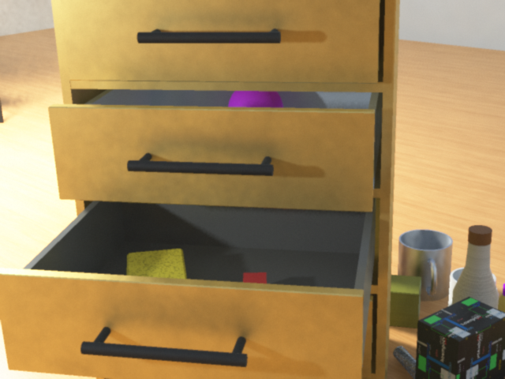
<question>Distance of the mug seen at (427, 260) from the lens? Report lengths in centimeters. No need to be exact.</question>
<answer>130</answer>
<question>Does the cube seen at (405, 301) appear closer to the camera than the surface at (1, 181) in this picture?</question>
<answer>yes</answer>
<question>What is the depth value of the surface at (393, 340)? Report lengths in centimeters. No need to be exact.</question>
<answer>121</answer>
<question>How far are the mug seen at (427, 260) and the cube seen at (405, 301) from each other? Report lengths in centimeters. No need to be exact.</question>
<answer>10</answer>
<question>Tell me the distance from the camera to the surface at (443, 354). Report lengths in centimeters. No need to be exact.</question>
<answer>93</answer>
